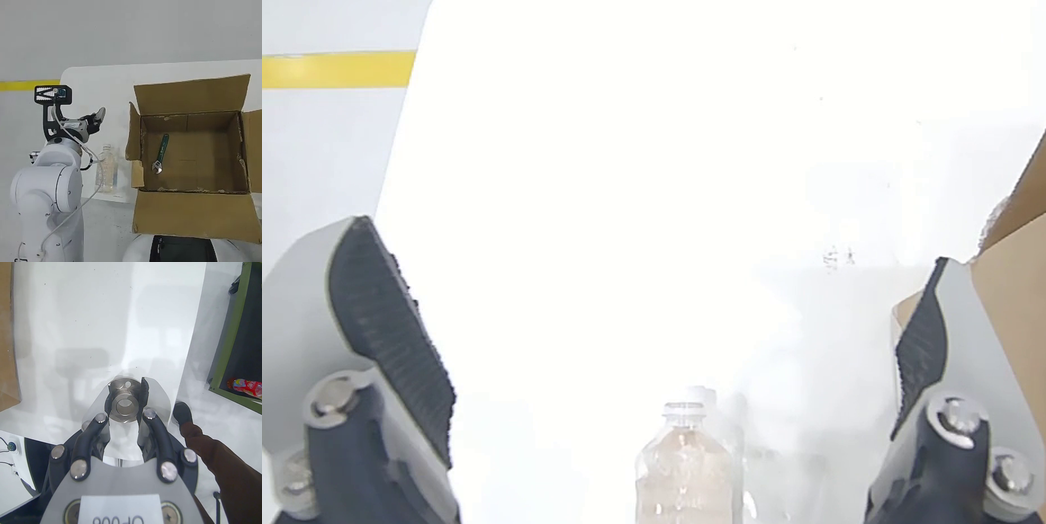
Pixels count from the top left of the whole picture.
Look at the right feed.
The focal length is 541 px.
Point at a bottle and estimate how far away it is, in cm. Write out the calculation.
Position in the image: (687, 496)
Edges: (635, 488), (740, 488)
Size in the image = 740 - 635 = 105 px
Physical size ≈ 7.4 cm
Depth = focal length * physical size / size in the image = 541 * 7.4 / 105 = 38.1 cm
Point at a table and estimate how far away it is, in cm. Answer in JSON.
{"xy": [634, 110], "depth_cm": 48.0}
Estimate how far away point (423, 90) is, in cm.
51.6
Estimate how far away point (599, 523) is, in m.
0.392
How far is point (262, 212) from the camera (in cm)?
122.5
